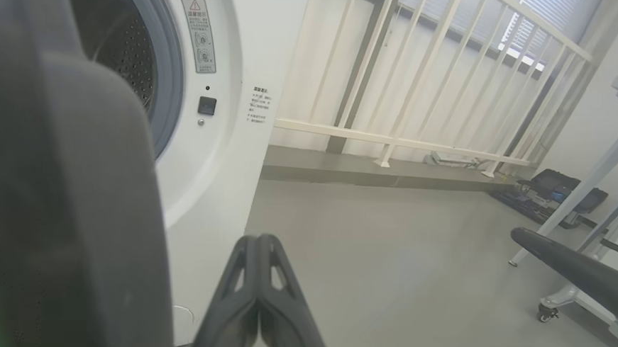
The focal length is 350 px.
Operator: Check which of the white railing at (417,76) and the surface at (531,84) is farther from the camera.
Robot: surface at (531,84)
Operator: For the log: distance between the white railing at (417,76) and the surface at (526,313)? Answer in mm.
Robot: 886
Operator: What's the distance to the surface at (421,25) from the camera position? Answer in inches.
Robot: 52.5
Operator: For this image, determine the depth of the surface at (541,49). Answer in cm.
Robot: 164.8
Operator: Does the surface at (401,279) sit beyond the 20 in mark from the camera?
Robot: yes
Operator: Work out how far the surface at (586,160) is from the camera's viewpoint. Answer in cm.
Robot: 185.9
